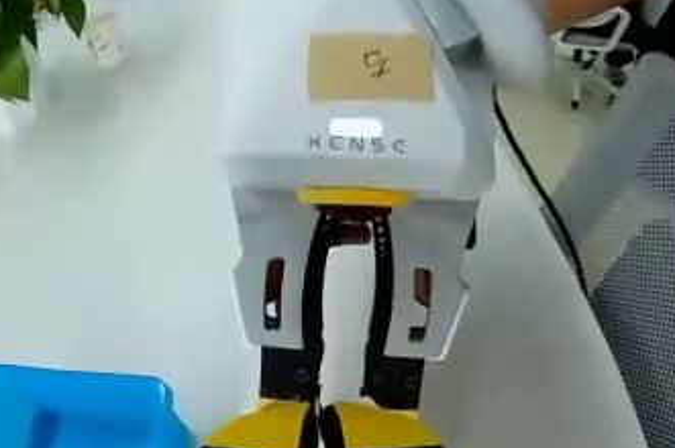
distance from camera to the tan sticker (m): 0.080
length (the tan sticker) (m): 0.024
